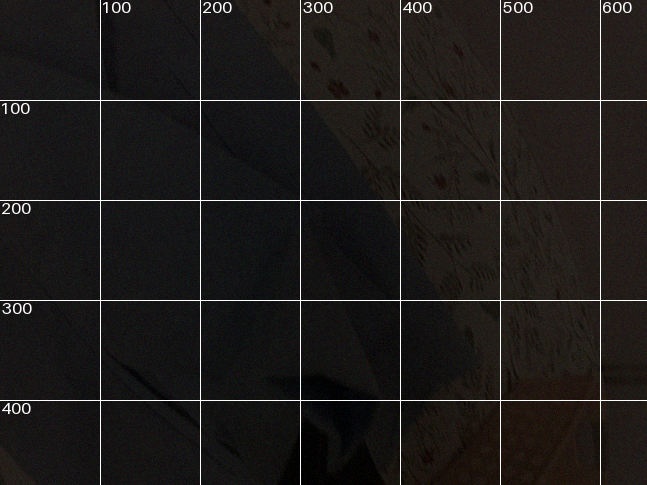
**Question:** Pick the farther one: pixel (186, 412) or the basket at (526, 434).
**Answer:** The basket at (526, 434)

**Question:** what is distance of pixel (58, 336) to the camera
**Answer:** 12.2cm

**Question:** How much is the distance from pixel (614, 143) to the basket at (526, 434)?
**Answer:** 32.6cm

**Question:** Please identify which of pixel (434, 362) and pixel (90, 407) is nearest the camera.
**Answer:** Pixel (90, 407)

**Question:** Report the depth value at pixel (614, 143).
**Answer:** 28.8cm

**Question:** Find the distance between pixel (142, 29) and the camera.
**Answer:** 15.9cm

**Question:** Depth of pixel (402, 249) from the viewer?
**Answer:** 21.0cm

